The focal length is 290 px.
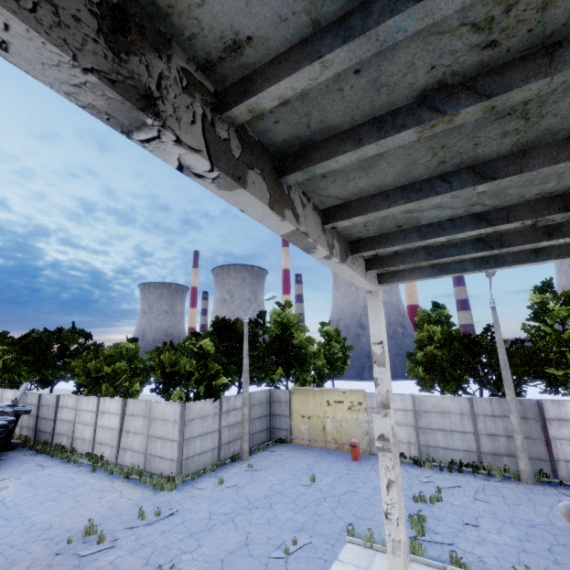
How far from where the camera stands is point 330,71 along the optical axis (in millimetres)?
2240

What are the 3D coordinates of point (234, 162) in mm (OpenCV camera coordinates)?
(-468, -1145, 2735)

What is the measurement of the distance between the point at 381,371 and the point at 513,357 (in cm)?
1536

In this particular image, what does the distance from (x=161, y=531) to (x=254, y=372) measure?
12.3 meters

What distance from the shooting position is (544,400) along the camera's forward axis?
48.9ft

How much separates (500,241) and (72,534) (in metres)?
16.1

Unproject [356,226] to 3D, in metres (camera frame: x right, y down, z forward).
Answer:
(1.23, -1.01, 5.04)

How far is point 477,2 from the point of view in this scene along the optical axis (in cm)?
204

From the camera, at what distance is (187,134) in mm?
2252

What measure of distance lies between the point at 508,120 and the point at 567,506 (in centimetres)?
640

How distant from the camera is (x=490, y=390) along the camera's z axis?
17851 mm

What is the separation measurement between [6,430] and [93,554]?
16.9 meters

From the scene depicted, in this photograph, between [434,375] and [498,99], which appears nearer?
[498,99]

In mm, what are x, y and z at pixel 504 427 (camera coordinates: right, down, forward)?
(11622, 7548, 15436)

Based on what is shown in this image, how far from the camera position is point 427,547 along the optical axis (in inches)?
373

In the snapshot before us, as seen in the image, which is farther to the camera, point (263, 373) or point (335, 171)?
point (263, 373)

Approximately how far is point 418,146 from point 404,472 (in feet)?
57.9

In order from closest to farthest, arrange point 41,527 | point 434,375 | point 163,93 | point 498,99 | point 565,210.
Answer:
point 163,93
point 498,99
point 565,210
point 41,527
point 434,375

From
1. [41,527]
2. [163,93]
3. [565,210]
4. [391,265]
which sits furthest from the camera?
[41,527]

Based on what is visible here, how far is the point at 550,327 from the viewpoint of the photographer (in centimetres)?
1804

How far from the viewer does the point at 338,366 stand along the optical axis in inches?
1370

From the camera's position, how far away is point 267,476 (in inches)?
614

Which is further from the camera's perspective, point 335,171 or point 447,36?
point 335,171
